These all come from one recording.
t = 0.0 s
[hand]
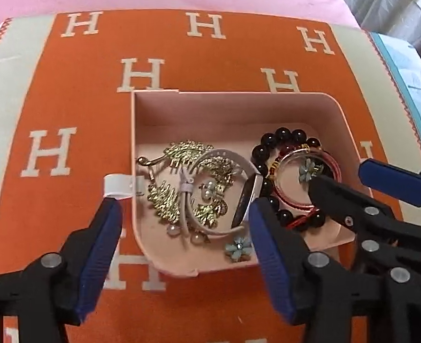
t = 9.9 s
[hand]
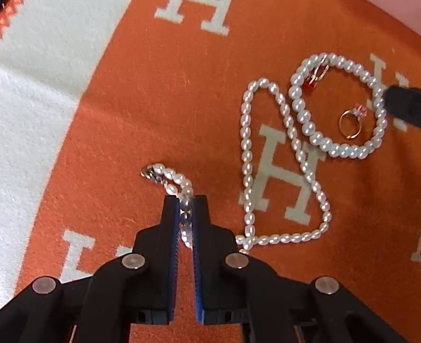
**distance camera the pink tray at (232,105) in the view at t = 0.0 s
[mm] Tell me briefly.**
I'd estimate 231 millimeters.

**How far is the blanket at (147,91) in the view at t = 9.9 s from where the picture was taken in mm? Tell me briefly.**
Approximately 147 millimeters.

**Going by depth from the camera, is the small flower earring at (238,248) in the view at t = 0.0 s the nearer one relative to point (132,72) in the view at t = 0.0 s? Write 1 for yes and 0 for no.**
1

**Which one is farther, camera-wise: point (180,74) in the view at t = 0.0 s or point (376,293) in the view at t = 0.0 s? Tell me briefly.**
That's point (180,74) in the view at t = 0.0 s.

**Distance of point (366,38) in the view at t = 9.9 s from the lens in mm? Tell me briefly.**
The camera is 182 millimeters from point (366,38) in the view at t = 9.9 s.

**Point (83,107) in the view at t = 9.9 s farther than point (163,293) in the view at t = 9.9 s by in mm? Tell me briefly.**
Roughly 63 millimeters farther from the camera.

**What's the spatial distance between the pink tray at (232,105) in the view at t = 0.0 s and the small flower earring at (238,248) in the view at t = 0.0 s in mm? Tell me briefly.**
Looks like 111 millimeters.

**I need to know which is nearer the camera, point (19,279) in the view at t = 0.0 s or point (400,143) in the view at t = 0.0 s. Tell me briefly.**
Closer: point (19,279) in the view at t = 0.0 s

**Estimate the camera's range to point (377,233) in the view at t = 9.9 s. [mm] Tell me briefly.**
Around 170 millimeters.

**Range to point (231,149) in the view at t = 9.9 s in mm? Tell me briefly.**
Roughly 154 millimeters.

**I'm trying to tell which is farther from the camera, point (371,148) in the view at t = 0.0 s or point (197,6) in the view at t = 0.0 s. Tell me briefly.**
My answer is point (197,6) in the view at t = 0.0 s.

